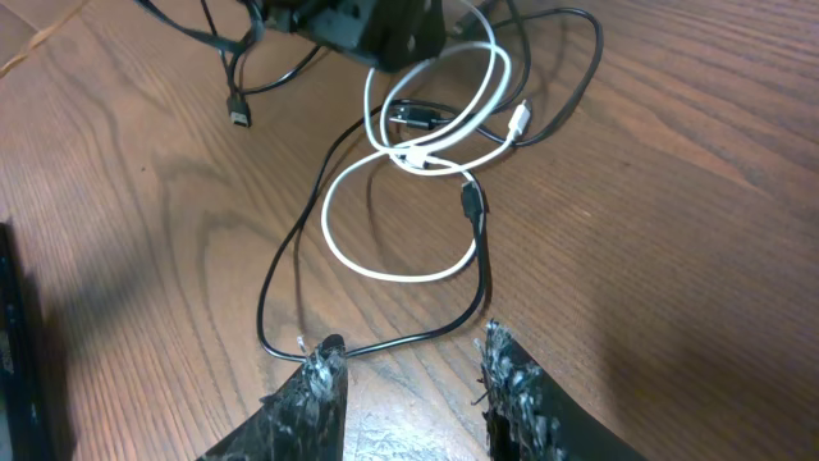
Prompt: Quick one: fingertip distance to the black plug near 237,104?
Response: The distance from the fingertips to the black plug near 237,104 is 34.0 cm.

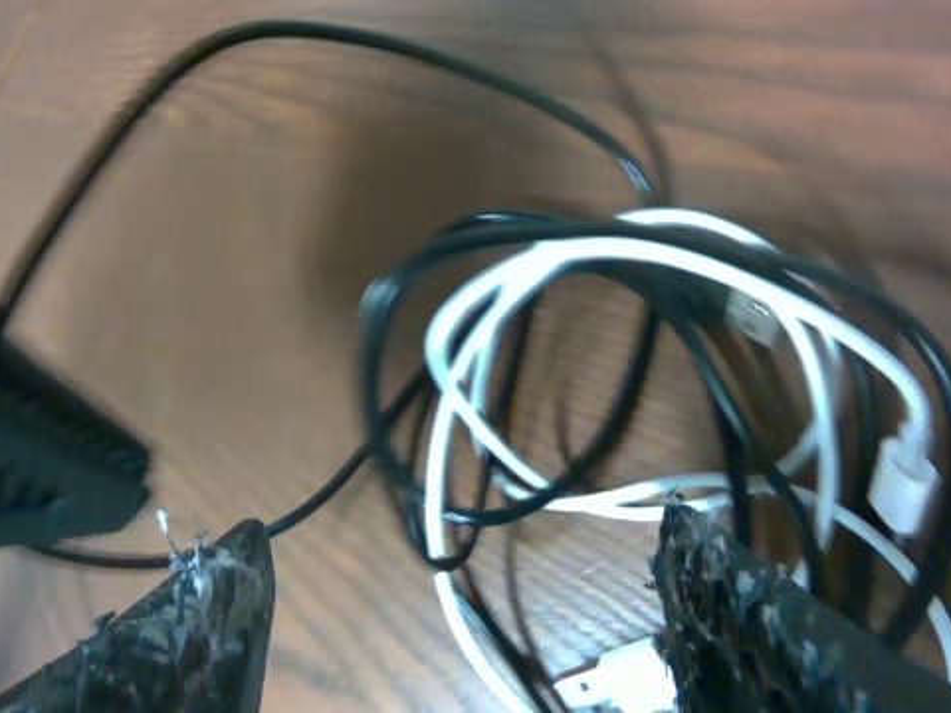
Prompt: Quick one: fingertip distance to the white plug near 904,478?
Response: The distance from the fingertips to the white plug near 904,478 is 9.9 cm.

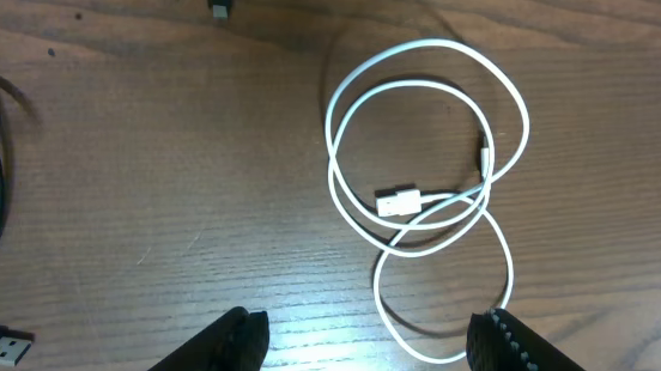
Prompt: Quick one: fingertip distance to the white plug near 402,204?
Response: The distance from the fingertips to the white plug near 402,204 is 13.6 cm.

